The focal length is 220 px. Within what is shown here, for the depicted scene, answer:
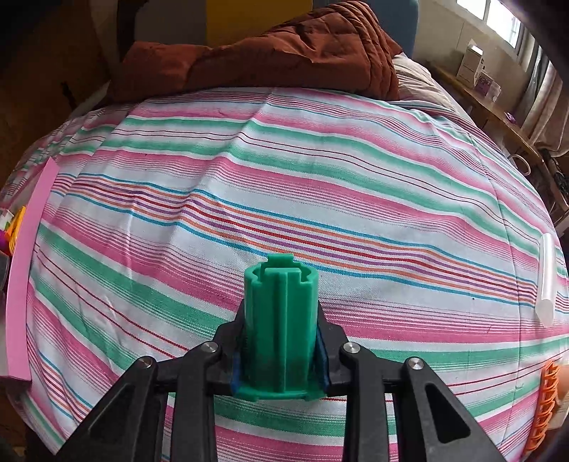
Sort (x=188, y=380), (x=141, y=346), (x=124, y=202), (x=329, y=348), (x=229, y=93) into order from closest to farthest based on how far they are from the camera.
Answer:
(x=188, y=380) → (x=329, y=348) → (x=141, y=346) → (x=124, y=202) → (x=229, y=93)

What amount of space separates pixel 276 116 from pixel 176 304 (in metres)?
0.204

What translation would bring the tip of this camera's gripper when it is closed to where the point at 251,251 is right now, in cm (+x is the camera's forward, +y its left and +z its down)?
(0.8, 1.9, -3.5)

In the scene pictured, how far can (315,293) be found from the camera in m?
0.079

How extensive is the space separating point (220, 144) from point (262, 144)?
0.040 meters

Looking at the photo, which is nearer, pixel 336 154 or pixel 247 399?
pixel 247 399

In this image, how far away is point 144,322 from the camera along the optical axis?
110mm

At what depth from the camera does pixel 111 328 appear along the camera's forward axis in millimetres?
105

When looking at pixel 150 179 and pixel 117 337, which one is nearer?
pixel 117 337

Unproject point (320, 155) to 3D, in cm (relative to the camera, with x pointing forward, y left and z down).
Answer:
(17.6, -3.5, -8.1)

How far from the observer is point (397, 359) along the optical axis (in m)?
0.106

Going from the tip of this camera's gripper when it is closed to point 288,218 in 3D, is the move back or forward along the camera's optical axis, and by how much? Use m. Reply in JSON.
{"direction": "forward", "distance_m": 0.020}

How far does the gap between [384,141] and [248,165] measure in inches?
5.80

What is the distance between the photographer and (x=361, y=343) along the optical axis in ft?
0.368

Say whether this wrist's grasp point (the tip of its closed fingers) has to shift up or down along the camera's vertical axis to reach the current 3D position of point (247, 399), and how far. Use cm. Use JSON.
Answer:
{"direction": "down", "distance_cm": 2.9}

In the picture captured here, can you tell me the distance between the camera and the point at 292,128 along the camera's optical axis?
194mm

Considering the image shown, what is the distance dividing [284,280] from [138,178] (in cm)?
17.3

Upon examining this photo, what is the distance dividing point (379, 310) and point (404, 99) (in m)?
0.367

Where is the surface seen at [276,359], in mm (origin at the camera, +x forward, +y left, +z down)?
(78, 1, 44)

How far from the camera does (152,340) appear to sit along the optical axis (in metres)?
0.106

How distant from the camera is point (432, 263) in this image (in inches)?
5.32

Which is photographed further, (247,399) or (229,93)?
(229,93)

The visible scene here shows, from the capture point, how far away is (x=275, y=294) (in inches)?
3.00

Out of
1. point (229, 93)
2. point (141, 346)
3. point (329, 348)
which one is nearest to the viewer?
point (329, 348)

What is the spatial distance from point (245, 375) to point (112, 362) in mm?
95

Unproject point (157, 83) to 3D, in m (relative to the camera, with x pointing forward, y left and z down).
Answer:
(0.213, 0.179, -0.242)

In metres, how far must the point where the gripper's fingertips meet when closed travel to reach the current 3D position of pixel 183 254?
0.071
